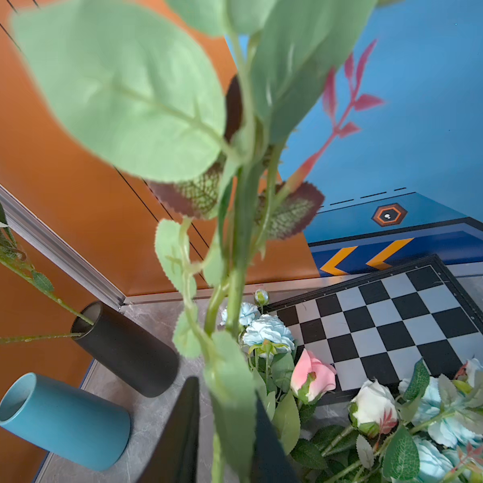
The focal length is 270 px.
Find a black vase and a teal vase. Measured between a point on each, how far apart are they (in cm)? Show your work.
Black vase: pixel (124, 347), depth ≈ 46.9 cm
Teal vase: pixel (68, 421), depth ≈ 43.0 cm
Gap across the image ≈ 12.1 cm
Depth gap = 46.9 - 43.0 = 3.9 cm
Distance = √(gap across the image² + depth gap²) = √(12.1² + 3.9²) = 12.7 cm
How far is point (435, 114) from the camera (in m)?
0.320
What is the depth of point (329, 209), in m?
0.448
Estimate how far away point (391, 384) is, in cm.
34.6
